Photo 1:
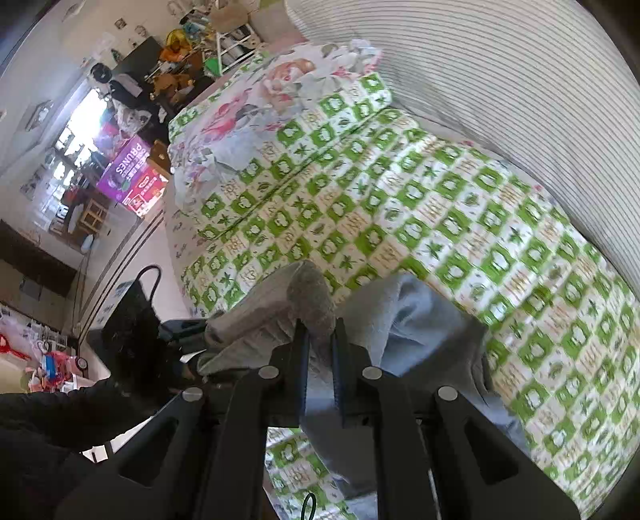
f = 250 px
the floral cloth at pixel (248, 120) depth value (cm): 33.2
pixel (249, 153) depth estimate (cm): 36.1
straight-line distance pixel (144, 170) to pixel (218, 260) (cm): 186.9
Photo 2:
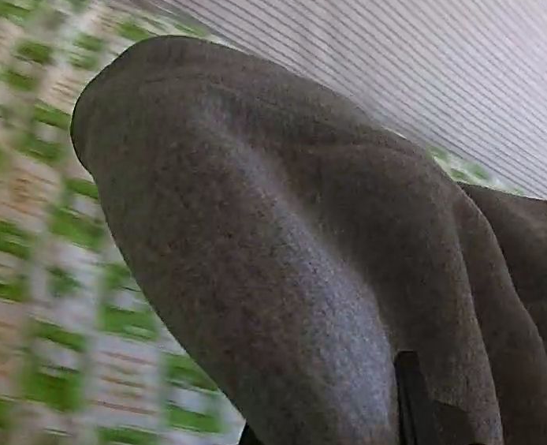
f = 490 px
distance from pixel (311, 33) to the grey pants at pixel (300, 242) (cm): 44.6
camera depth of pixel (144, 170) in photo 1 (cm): 157.1
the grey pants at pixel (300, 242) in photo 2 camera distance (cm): 11.1
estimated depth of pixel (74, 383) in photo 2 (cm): 22.6
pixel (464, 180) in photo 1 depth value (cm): 29.3
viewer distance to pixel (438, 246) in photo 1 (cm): 29.1
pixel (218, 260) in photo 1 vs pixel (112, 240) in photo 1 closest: pixel (218, 260) in photo 1
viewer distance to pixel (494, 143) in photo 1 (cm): 30.7
